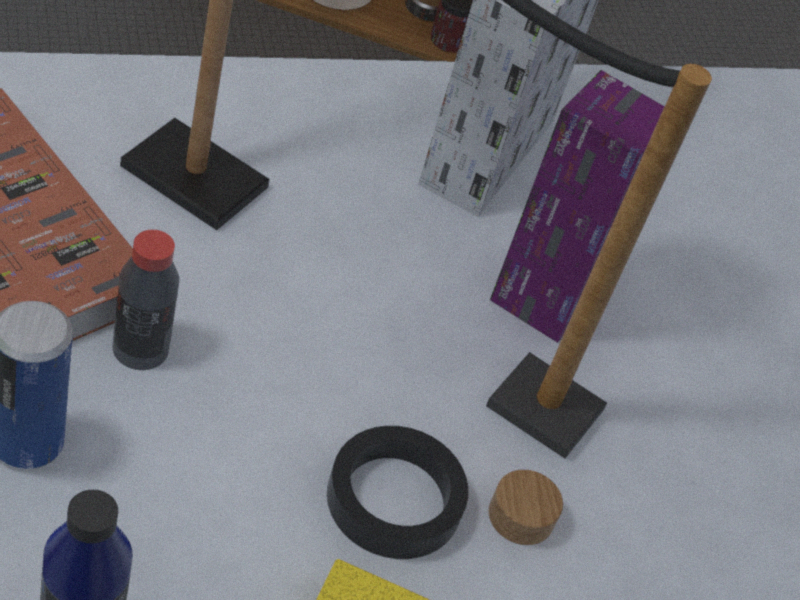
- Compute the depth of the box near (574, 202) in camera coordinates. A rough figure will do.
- Approximately 4 ft.
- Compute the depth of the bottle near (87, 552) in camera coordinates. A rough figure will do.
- Approximately 3 ft.
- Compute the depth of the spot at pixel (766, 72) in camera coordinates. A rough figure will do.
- Approximately 5 ft.
